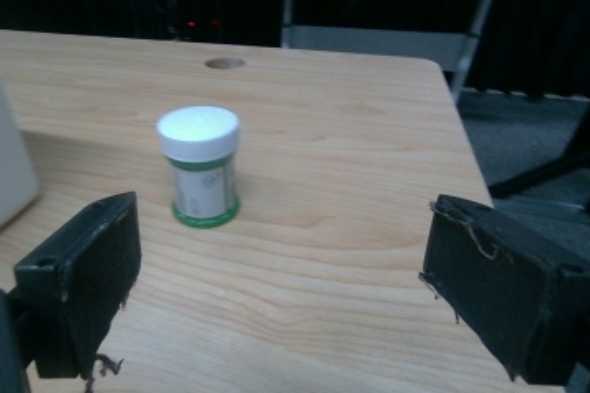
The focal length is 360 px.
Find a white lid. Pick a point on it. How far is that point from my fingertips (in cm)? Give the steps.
Where the fingertips would meet: at (275, 217), depth ≈ 11.2 cm
White lid: at (197, 128), depth ≈ 17.3 cm
Ahead = object depth - fingertip depth = 17.3 - 11.2 = 6.1 cm
Right of the fingertips ≈ -3.3 cm
Down from the fingertips ≈ -3.9 cm
Distance = sqrt(ahead^2 + right^2 + down^2) = sqrt(6.1^2 + (-3.3)^2 + (-3.9)^2) = 8.0 cm
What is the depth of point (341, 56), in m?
0.46
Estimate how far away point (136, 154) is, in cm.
26.3
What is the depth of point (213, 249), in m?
0.18
